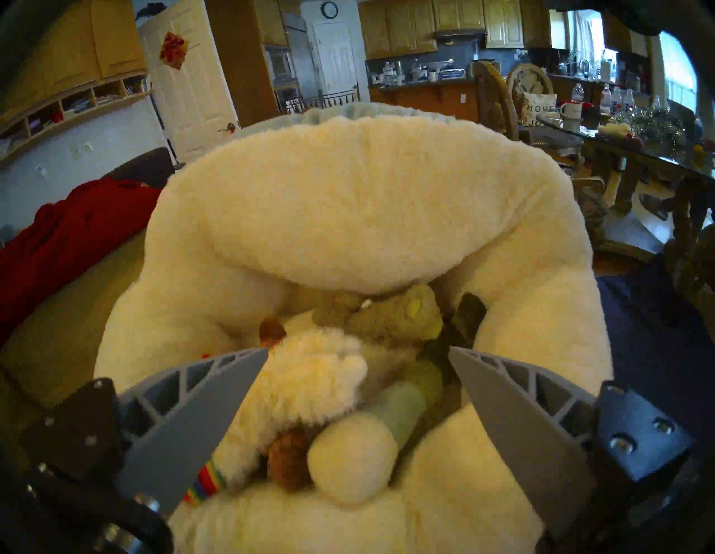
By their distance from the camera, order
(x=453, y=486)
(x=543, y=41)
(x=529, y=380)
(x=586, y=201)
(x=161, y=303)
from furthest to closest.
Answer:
(x=543, y=41), (x=586, y=201), (x=161, y=303), (x=453, y=486), (x=529, y=380)

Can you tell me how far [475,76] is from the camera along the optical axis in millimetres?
1111

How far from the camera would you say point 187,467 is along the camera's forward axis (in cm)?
6.3

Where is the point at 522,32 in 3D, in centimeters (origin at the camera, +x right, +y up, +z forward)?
(298.1, 436.9, 380.5)

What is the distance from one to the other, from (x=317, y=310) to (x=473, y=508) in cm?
24.7

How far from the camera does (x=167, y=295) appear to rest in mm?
274

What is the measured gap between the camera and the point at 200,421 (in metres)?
0.07

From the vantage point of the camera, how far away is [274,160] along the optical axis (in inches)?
8.81

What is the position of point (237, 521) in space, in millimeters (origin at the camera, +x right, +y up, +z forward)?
(-74, -152, 139)

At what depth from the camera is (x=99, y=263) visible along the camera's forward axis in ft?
1.55

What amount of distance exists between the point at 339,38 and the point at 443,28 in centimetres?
177.1

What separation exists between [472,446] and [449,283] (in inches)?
7.16

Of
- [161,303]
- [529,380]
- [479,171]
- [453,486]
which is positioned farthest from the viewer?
[161,303]

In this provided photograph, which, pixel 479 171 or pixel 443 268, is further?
pixel 443 268

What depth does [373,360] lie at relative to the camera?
296 millimetres

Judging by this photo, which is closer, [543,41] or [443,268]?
[443,268]

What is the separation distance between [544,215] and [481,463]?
0.684 feet

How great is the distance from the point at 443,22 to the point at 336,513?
591.2 centimetres

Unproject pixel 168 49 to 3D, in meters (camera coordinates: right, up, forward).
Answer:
(-1.494, 1.803, 1.684)

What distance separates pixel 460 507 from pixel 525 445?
104 millimetres

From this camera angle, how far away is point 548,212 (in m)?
0.23

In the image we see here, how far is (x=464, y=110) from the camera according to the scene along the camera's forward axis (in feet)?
10.85

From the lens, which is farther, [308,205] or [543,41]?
[543,41]
